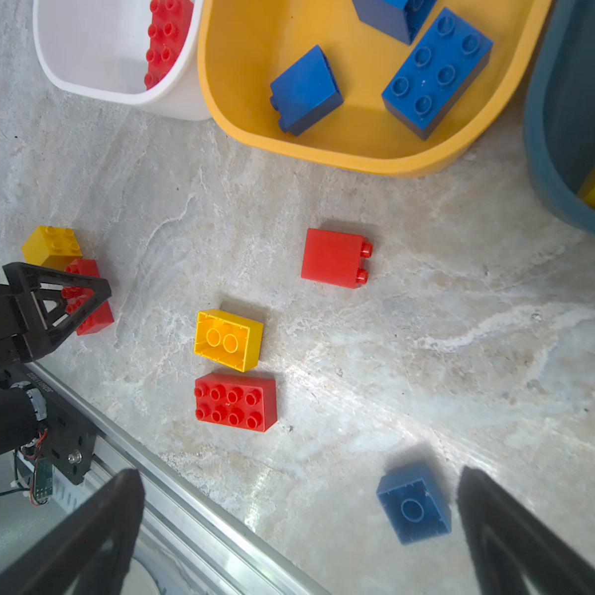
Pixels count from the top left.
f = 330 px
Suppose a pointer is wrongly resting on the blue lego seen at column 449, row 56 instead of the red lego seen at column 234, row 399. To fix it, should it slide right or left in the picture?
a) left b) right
a) left
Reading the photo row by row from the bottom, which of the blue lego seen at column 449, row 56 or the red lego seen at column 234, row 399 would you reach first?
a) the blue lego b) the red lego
b) the red lego
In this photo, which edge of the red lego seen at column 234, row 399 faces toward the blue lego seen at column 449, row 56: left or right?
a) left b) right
b) right
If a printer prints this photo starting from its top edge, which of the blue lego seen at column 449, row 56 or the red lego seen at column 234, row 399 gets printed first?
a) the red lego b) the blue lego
b) the blue lego
